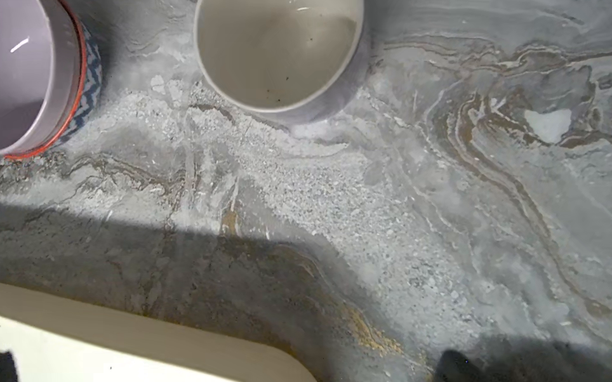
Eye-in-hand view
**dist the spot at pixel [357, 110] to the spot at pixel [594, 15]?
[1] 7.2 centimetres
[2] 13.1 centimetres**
2

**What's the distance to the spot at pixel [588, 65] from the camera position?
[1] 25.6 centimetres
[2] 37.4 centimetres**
1

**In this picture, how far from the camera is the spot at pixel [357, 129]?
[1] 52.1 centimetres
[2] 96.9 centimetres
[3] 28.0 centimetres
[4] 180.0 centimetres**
3

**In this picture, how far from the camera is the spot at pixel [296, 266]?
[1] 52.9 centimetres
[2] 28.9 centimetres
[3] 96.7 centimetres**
2

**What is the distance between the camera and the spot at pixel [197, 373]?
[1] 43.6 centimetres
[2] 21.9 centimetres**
2

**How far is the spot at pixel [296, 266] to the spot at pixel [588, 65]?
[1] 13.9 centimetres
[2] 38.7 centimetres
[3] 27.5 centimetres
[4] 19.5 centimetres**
4

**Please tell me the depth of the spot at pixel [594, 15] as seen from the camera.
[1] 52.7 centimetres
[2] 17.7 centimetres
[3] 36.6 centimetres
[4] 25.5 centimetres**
4

